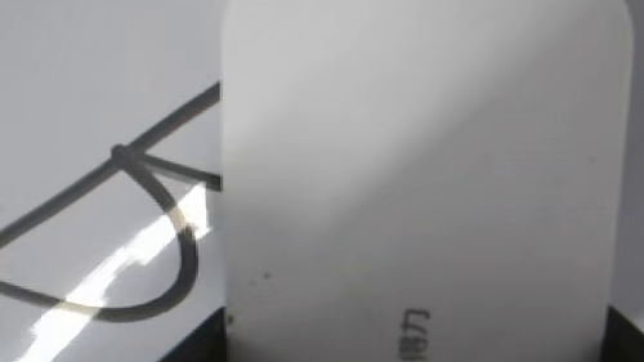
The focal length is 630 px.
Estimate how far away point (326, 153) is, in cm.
9.6
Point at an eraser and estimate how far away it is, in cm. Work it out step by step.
Position in the image: (425, 209)
Edge pixels: (224, 239), (615, 239)
Apparent size = 615 - 224 = 391 px
True size: about 6.1 cm
Distance = focal length * true size / apparent size = 630 * 6.1 / 391 = 9.8 cm
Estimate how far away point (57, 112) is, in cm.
12.4
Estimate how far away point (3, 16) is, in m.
0.12
